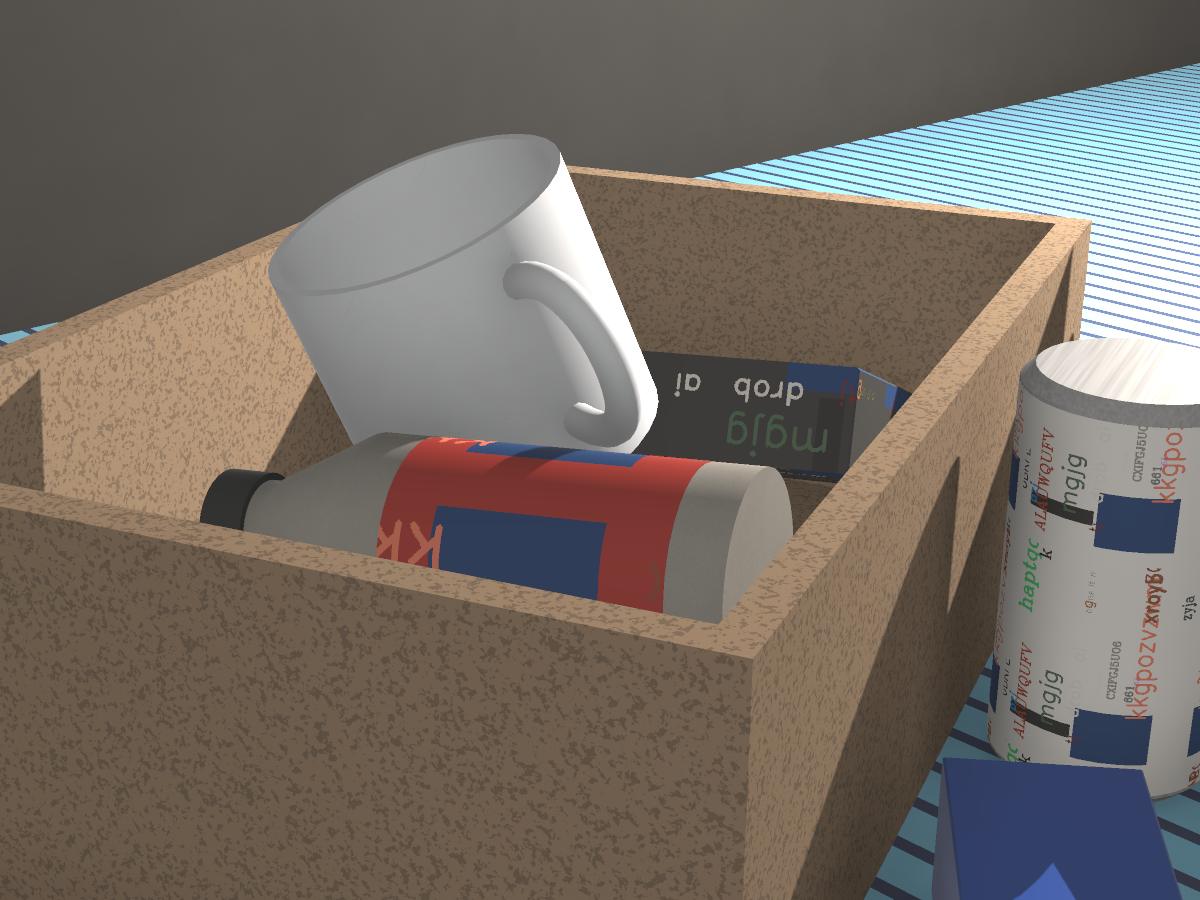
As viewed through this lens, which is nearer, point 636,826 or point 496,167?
point 636,826

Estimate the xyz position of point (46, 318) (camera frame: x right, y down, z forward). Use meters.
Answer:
(-0.283, -0.067, 0.953)

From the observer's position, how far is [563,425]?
20.67 inches

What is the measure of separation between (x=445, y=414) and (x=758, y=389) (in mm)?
146

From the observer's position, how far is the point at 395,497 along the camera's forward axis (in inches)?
18.83

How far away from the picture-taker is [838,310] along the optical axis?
72.5cm

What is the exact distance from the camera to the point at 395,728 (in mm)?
401

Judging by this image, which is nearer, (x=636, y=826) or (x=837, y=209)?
(x=636, y=826)

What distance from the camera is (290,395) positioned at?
663 mm

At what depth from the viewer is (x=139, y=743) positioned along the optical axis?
434 millimetres

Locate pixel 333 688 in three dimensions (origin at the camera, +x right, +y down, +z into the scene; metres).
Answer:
(-0.058, 0.052, 0.405)

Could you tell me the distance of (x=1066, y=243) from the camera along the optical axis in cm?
65.4

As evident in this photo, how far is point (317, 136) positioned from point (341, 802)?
0.686 metres

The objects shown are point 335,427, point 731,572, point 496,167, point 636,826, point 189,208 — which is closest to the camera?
point 636,826

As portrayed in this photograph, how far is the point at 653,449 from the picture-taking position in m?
0.637

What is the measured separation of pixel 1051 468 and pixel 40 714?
0.888ft

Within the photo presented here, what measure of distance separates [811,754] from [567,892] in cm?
6.2
